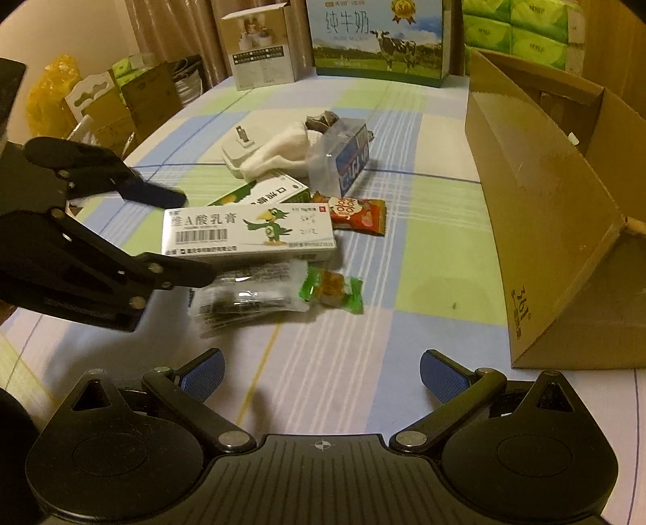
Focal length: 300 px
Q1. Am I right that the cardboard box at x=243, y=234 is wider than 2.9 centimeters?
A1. yes

